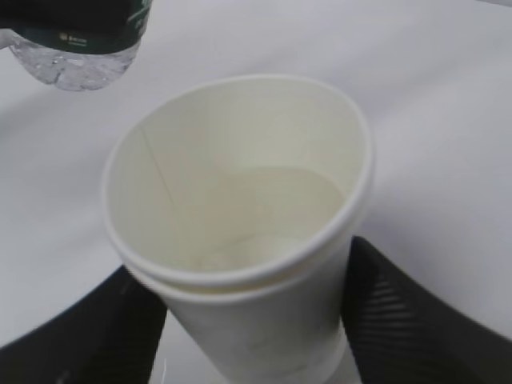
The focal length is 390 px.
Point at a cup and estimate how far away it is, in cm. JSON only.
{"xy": [235, 192], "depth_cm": 15.0}
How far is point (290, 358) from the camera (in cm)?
11.6
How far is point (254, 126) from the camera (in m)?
0.134
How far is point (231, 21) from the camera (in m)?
0.456
